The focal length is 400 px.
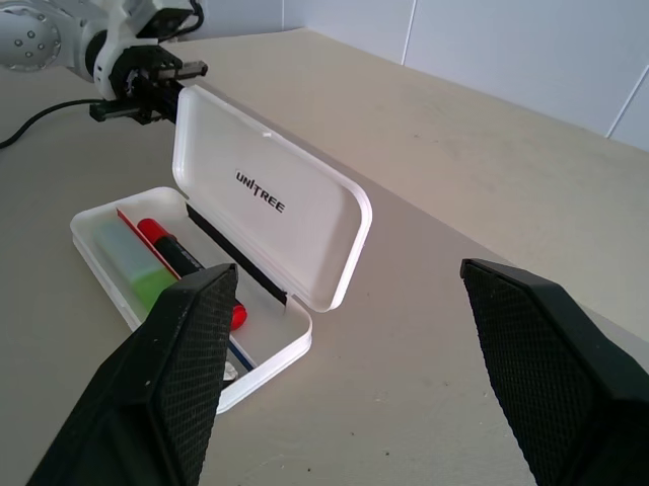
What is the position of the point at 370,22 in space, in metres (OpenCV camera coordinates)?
(0.097, -0.417, 0.754)

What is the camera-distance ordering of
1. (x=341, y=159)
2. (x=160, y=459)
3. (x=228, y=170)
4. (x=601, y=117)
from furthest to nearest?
(x=601, y=117), (x=341, y=159), (x=228, y=170), (x=160, y=459)

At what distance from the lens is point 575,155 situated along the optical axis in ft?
1.657

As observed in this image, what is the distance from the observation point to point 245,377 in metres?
0.212

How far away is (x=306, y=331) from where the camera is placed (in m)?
0.252

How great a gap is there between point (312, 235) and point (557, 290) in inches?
6.86

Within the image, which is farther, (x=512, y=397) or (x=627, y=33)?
(x=627, y=33)

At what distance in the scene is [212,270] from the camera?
98 mm

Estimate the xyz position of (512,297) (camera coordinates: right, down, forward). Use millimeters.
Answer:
(39, 11, 80)

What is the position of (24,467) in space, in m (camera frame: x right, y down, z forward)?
(-0.139, 0.107, 0.188)

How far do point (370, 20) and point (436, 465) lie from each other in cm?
76.7

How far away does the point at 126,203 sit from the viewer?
0.323 m

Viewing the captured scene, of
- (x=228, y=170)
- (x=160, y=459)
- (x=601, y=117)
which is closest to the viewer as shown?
(x=160, y=459)

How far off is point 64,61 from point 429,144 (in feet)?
1.275

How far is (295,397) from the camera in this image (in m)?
0.226

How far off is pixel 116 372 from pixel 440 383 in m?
0.217

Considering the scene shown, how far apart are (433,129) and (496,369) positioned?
1.612 ft

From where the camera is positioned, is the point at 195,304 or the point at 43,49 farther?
the point at 43,49

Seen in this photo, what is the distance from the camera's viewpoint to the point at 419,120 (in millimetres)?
546

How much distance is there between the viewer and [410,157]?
1.519 ft

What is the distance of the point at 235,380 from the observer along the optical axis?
22.5 centimetres
